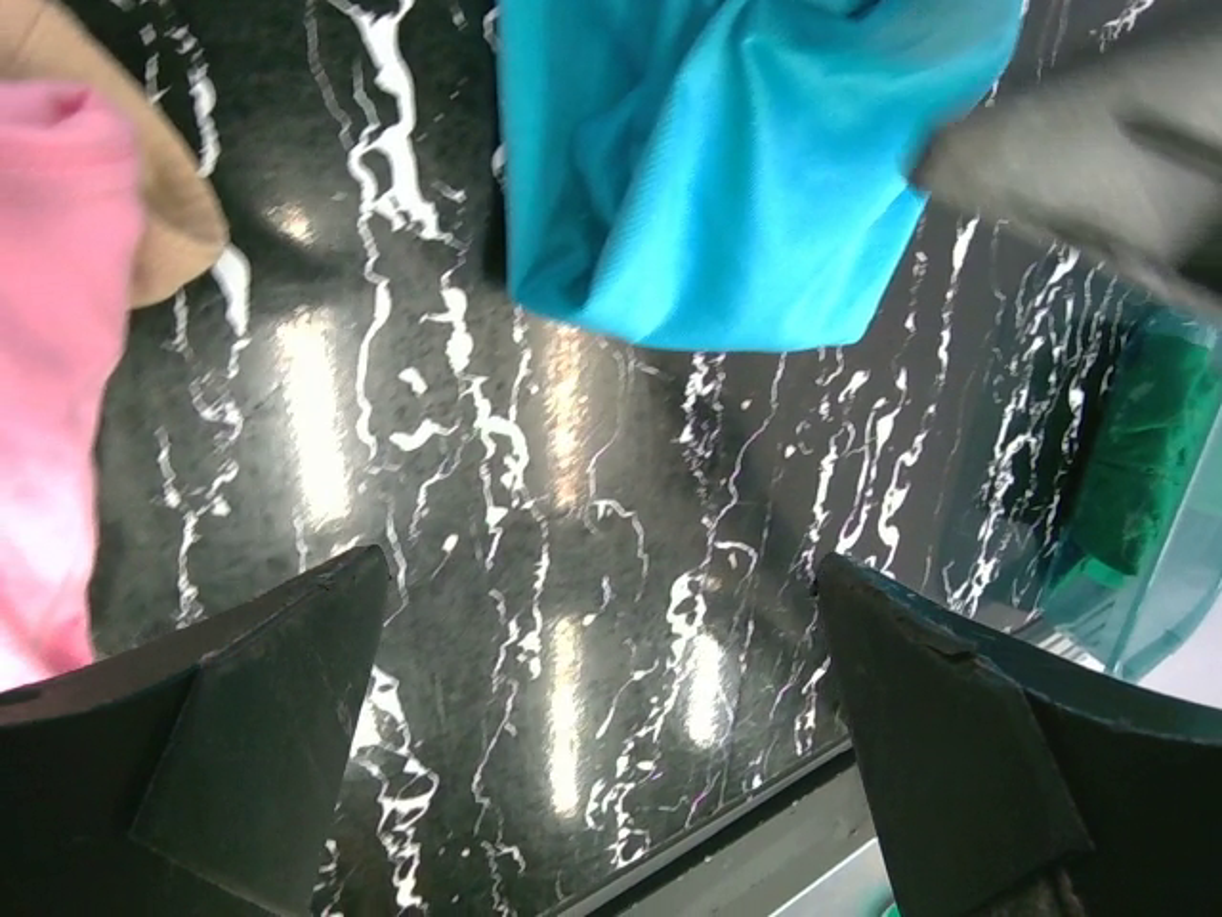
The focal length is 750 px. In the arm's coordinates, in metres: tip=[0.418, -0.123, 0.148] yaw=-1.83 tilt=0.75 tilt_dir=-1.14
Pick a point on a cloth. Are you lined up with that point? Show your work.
Cloth: at (711, 153)
Where the gripper would land if lowered vertically: (374, 386)
Error right in the image ≈ 0.090 m
Error up in the image ≈ 0.074 m
Image right, in the arm's axes = (cos(yaw), sin(yaw)) = (cos(-1.83), sin(-1.83)) = (-0.256, -0.967)
Image up, in the arm's axes = (-sin(yaw), cos(yaw)) = (0.967, -0.256)
Move = error right * image right + error up * image up = 0.090 * (-0.256, -0.967) + 0.074 * (0.967, -0.256) = (0.049, -0.106) m
New position = tip + move = (0.418, -0.123) + (0.049, -0.106) = (0.467, -0.229) m
Distance to move = sqrt(0.049^2 + (-0.106)^2) = 0.117 m
Lined up (within 0.02 m)? 0.117 >= 0.02, so no
